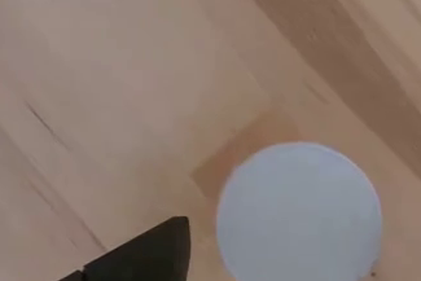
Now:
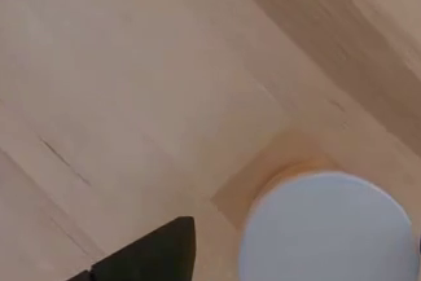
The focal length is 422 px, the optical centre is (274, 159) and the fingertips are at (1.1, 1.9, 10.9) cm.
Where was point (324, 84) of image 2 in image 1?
[305, 72]
